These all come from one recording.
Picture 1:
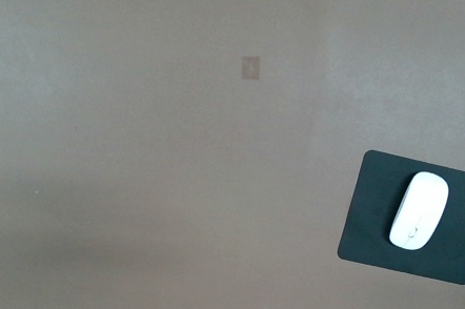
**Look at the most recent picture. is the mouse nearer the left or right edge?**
Right

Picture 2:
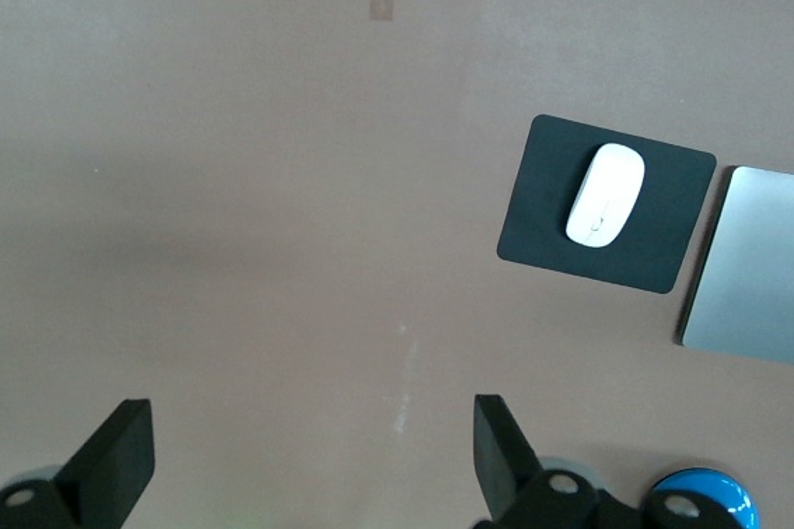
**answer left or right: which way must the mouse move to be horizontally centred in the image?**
Left

